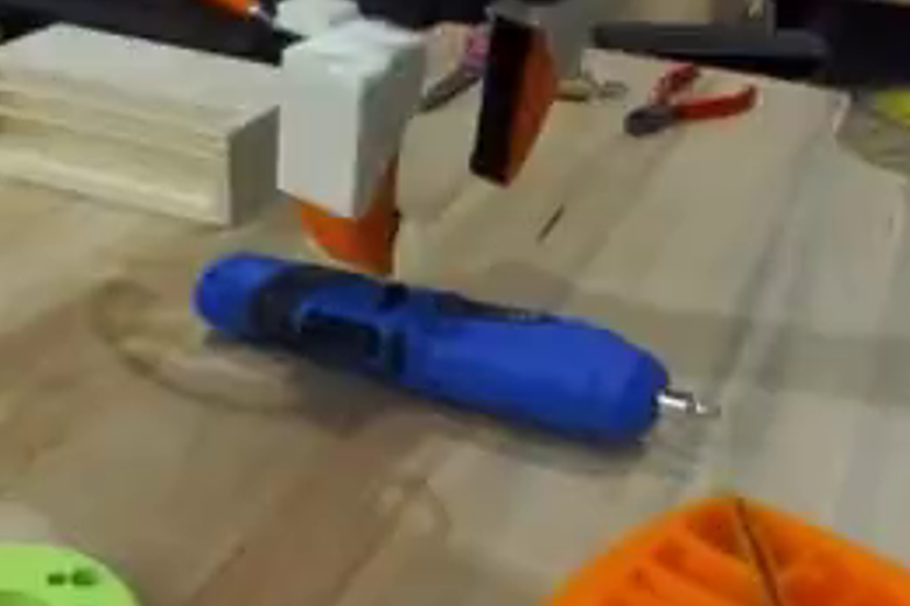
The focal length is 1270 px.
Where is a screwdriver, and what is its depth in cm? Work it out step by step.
Location: (530, 369)
Edge pixels: (197, 284), (713, 413)
Size in pixels = √((713 − 197)² + (413 − 284)²) = 532 px
True size ≈ 22.7 cm
Distance from the camera = focal length × true size / size in pixels = 1270 × 22.7 / 532 = 54.2 cm
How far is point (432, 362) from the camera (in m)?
0.510
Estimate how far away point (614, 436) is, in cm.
49.6
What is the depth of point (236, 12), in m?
0.786
